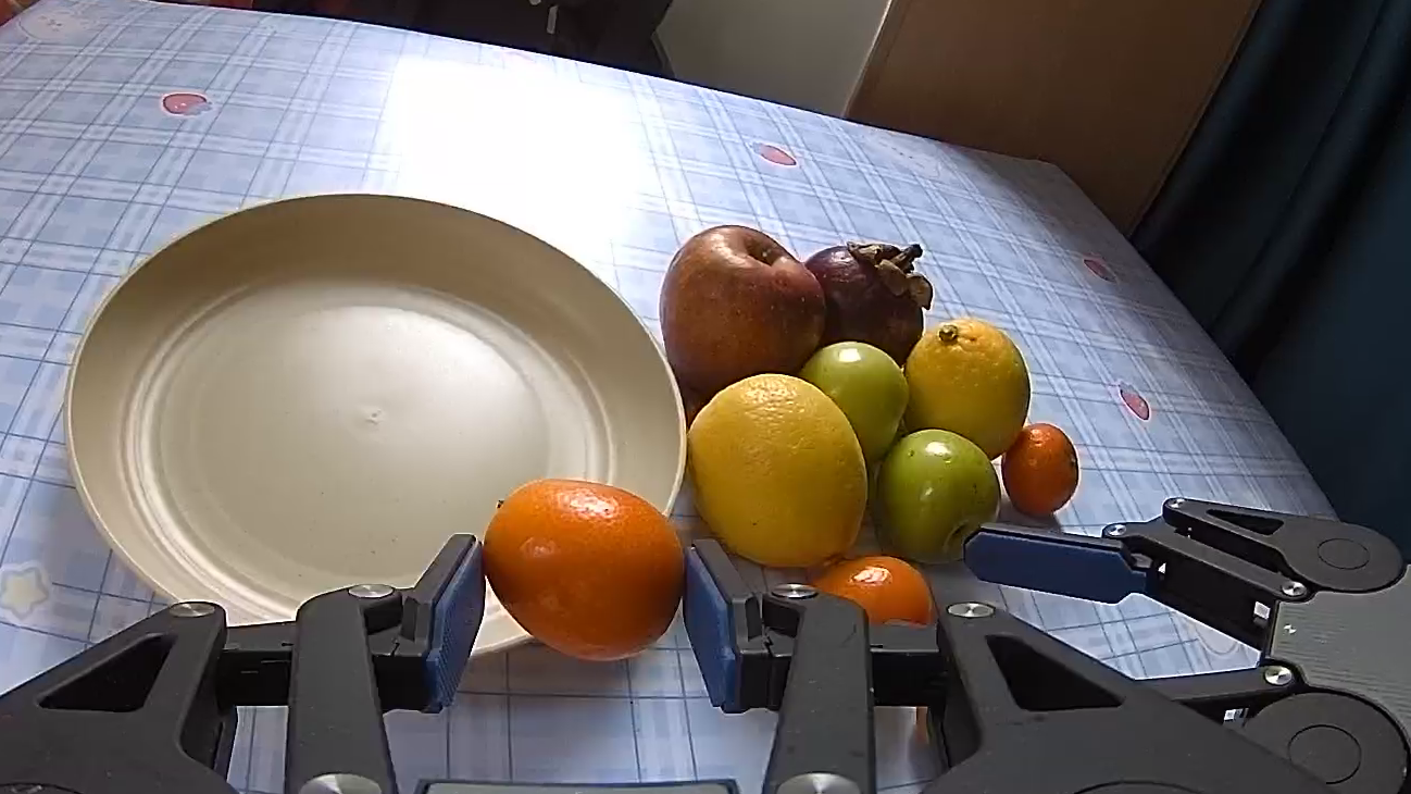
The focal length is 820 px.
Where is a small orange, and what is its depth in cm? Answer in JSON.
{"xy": [583, 568], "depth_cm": 14.2}
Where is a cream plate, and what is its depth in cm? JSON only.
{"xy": [249, 323], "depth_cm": 27.9}
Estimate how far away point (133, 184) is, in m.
0.330
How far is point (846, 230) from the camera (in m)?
0.450
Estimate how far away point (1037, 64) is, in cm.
63.4
